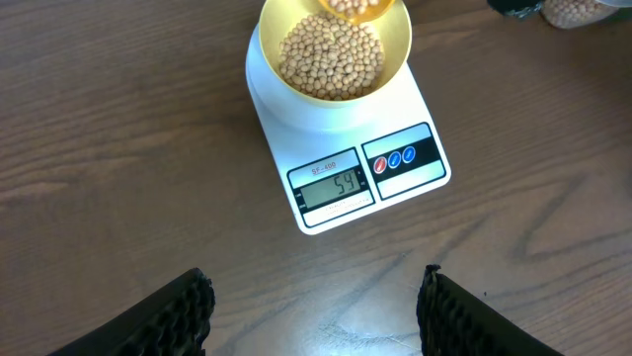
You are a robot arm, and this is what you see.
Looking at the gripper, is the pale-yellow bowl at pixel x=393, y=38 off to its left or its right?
Right.
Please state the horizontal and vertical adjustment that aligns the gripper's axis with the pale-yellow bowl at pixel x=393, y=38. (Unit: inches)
Right by 2.5 in, up by 2.4 in.
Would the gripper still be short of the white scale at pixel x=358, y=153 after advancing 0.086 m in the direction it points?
Yes.
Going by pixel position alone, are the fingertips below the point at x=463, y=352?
No.
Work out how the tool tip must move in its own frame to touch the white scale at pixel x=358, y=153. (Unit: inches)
Right by 1.5 in, down by 1.5 in, forward by 8.1 in.
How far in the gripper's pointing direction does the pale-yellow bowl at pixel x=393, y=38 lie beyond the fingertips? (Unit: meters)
Roughly 0.222 m.
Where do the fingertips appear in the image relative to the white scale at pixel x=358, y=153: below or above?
Below.
